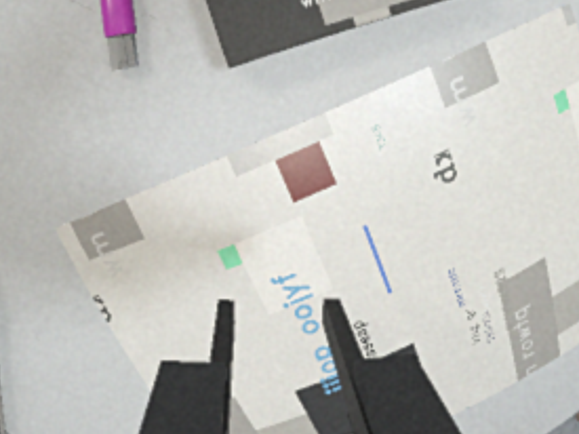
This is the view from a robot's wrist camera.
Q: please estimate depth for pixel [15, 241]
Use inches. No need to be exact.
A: 9
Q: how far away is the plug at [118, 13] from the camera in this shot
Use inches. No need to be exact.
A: 7
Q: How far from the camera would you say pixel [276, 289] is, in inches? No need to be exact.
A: 9
